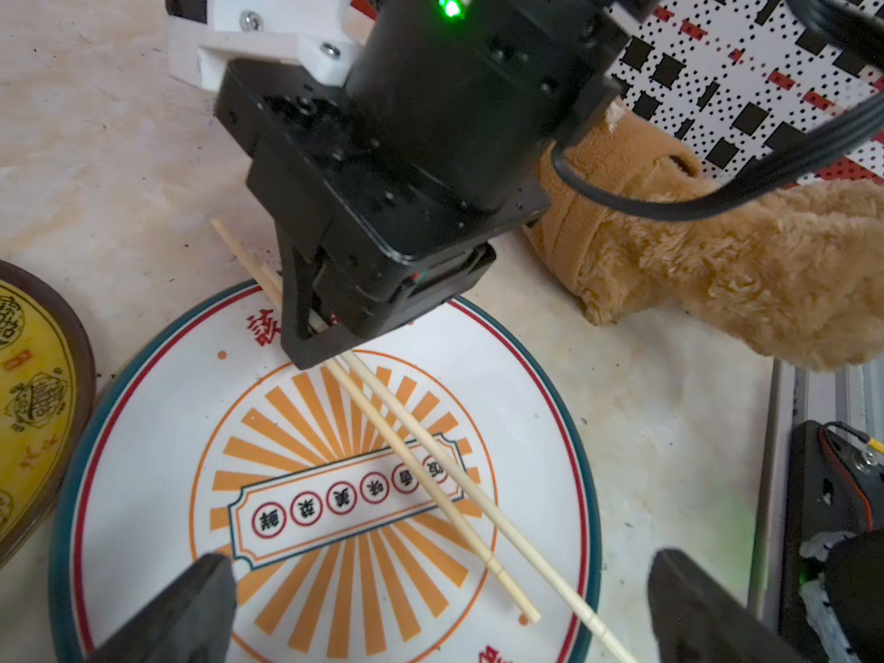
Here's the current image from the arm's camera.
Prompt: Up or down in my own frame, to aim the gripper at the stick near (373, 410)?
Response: down

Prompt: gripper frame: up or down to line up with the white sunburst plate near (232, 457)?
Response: down

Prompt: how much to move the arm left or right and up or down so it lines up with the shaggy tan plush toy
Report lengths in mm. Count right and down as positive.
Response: (155, -10)

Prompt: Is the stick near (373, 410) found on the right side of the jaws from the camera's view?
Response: No

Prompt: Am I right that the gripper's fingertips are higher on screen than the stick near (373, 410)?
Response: No

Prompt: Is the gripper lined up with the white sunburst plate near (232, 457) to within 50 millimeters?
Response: No

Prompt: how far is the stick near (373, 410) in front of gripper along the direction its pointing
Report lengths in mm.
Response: 108

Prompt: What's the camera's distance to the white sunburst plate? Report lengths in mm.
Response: 191

